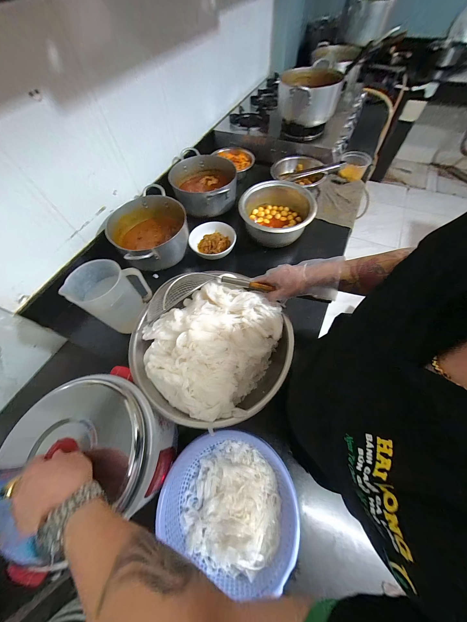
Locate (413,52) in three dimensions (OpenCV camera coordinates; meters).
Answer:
(1.278, -1.834, 1.458)

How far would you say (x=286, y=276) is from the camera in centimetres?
47.7

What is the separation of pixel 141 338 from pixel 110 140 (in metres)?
0.652

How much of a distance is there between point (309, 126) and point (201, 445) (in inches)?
51.86

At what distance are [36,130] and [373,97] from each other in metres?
1.882

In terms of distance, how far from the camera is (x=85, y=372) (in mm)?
840

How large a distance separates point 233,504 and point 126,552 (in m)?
0.327

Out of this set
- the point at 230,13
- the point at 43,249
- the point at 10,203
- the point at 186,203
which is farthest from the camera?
the point at 230,13

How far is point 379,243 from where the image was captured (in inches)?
69.81

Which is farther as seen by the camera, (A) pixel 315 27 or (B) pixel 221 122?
(A) pixel 315 27

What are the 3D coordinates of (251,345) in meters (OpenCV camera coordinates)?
(0.044, 0.083, 0.486)

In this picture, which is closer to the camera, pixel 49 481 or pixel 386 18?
pixel 49 481

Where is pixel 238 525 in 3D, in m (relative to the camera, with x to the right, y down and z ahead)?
(0.011, 0.459, 0.432)

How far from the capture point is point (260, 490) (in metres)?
0.473

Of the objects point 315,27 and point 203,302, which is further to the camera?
point 315,27

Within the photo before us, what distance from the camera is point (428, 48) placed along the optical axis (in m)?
1.546

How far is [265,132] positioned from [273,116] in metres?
0.094

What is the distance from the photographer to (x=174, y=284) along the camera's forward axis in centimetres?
46.8

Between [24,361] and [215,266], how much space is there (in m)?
0.740

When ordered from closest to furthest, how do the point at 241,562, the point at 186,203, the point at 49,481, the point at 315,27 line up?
the point at 49,481 → the point at 241,562 → the point at 186,203 → the point at 315,27

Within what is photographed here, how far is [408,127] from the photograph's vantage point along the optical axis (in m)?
1.776

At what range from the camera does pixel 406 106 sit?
63.82 inches

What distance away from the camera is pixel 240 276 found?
596 mm
